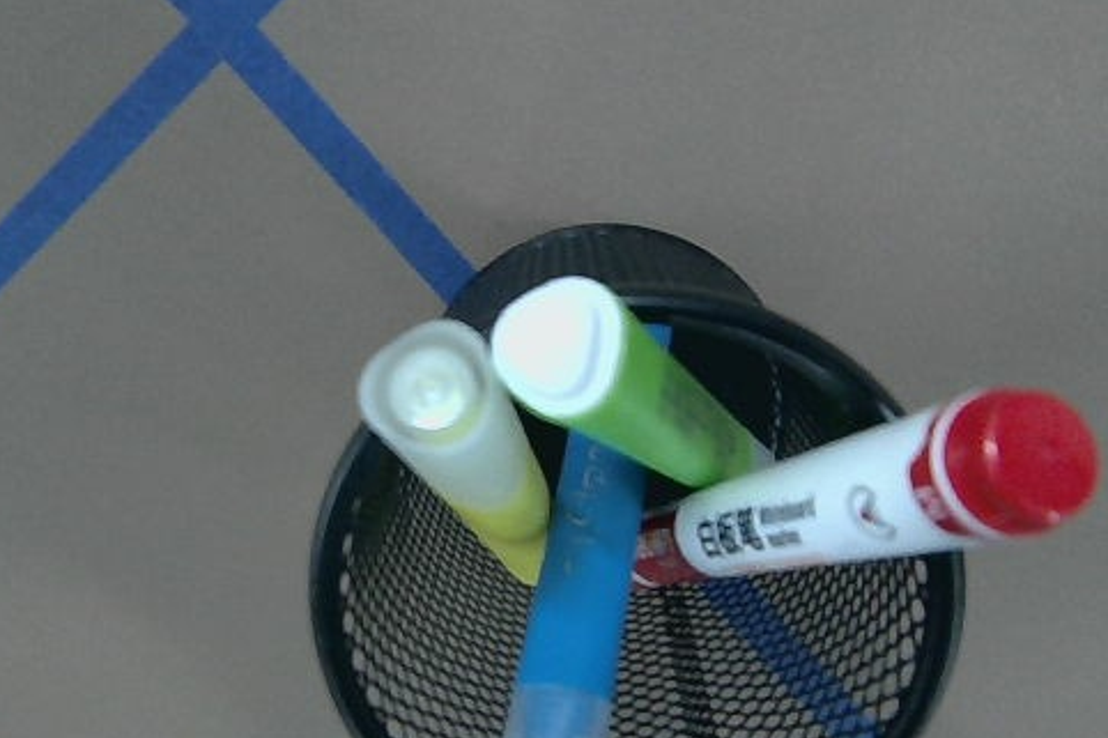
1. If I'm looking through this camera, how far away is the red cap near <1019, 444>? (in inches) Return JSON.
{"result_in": 4.0}
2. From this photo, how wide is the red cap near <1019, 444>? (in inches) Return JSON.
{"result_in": 0.6}
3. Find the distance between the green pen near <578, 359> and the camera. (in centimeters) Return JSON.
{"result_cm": 11.7}
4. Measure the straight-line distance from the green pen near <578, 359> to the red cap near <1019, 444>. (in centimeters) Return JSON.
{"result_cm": 4.5}
